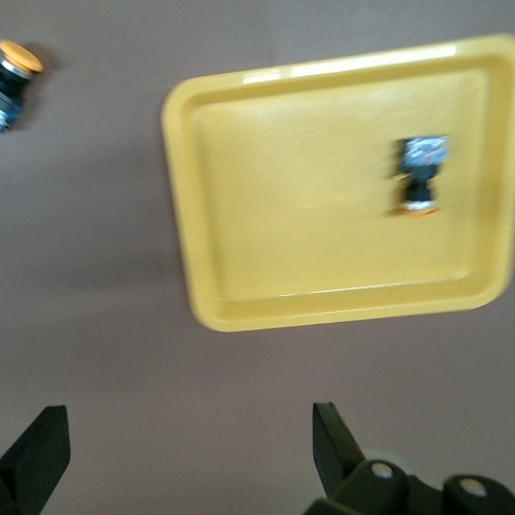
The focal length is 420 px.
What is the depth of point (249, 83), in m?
0.375
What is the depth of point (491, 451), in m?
0.532
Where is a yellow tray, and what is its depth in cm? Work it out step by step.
Position in the image: (283, 160)
Opposite edges: (343, 58), (380, 317)
Apparent size = sqrt((380 - 343)^2 + (317 - 58)^2) = 262 px
Physical size: about 26.4 cm
Depth = focal length * physical size / apparent size = 420 * 26.4 / 262 = 42.3 cm
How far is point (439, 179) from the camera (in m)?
0.421
